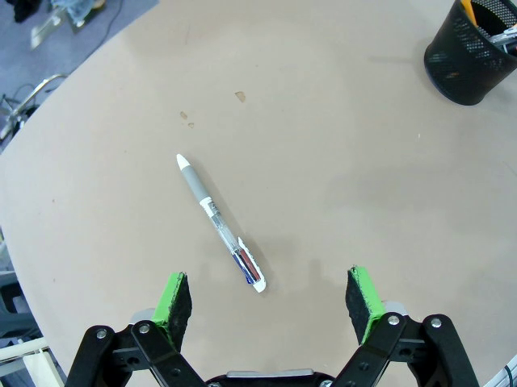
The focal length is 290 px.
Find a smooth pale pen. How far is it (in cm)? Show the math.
Location: (239, 251)
Edges: (178, 154), (263, 290)
Apparent size = √((263 − 178)² + (290 − 154)²) = 160 px
Actual size ≈ 14.0 cm
Distance = focal length × actual size ÷ apparent size = 290 × 14.0 ÷ 160 = 25.4 cm
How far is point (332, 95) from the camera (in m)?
0.251
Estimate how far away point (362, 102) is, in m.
0.246
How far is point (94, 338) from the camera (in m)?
0.086
